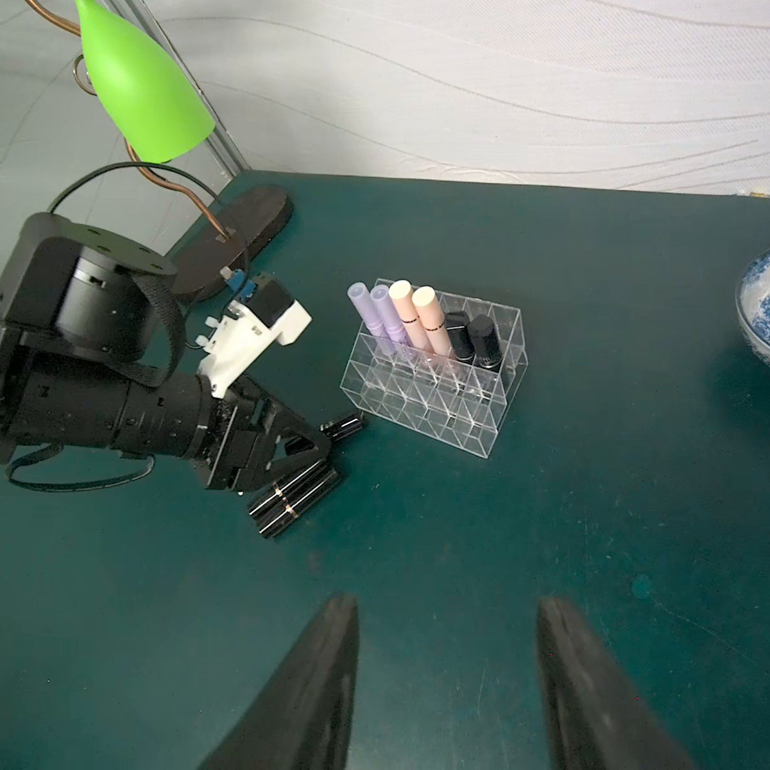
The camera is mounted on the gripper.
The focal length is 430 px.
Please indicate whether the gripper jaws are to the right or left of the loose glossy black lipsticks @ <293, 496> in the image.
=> right
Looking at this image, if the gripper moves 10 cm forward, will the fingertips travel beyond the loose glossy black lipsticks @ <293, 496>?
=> no
